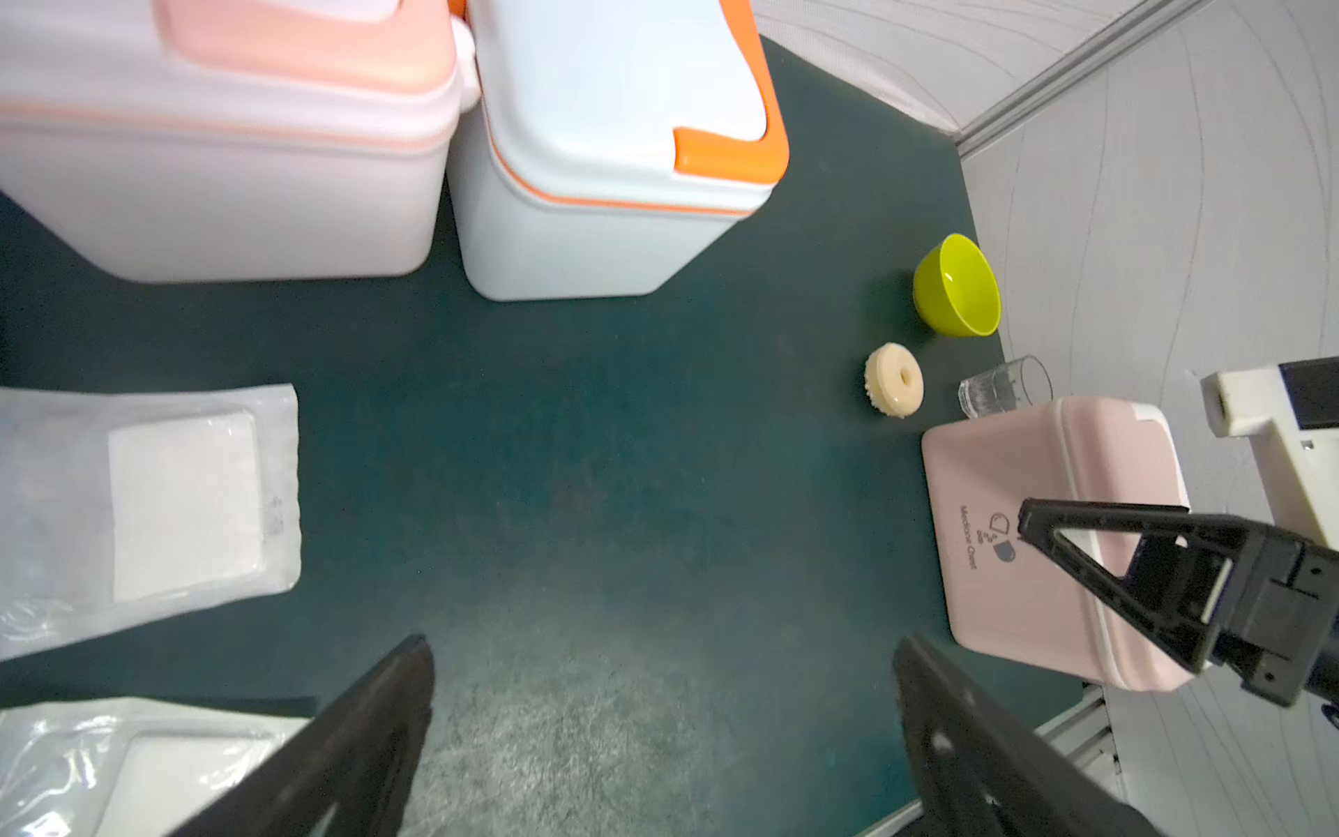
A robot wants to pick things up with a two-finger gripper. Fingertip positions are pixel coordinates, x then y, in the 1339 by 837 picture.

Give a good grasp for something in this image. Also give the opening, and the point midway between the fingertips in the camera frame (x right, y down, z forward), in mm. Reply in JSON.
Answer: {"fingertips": [[863, 348], [896, 423]], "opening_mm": 80, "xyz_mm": [222, -20, 478]}

